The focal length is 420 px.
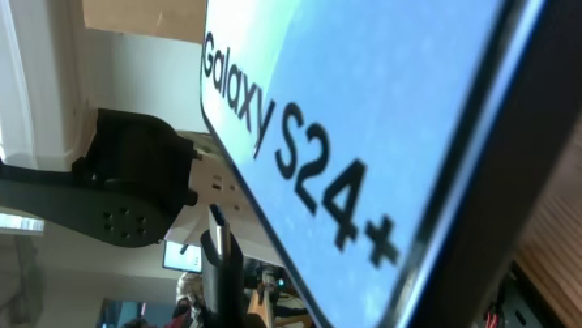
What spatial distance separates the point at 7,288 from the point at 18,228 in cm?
77.6

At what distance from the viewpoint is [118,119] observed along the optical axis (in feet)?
1.060

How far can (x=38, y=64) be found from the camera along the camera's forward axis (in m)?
0.230

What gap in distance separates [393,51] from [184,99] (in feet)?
10.490

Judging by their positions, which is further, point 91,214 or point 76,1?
point 91,214

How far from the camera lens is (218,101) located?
8.1cm

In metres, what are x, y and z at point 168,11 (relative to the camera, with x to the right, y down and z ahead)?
(-0.226, -0.282, 0.767)

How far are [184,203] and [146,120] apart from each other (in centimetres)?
7.7

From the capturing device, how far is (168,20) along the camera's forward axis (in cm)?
77.5

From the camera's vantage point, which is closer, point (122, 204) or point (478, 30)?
point (478, 30)

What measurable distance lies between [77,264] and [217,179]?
3517 millimetres

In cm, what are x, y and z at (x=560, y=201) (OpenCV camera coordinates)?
(24.0, 3.5, 41.1)

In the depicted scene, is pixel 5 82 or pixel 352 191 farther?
pixel 5 82

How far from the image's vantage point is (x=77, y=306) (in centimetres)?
344.7

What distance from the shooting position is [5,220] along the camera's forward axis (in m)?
2.553

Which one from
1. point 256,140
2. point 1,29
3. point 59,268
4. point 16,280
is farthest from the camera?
point 59,268

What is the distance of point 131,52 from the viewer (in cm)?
289.7

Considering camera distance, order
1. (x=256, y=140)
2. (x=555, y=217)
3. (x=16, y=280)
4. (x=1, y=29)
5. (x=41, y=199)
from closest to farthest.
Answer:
1. (x=256, y=140)
2. (x=1, y=29)
3. (x=41, y=199)
4. (x=555, y=217)
5. (x=16, y=280)

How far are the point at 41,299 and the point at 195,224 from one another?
383.7cm

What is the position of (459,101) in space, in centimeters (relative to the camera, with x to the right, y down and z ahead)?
(1.2, -0.4, 3.2)

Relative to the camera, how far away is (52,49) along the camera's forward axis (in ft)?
0.743

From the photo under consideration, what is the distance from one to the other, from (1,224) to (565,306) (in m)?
3.043

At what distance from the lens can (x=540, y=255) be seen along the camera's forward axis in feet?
1.382
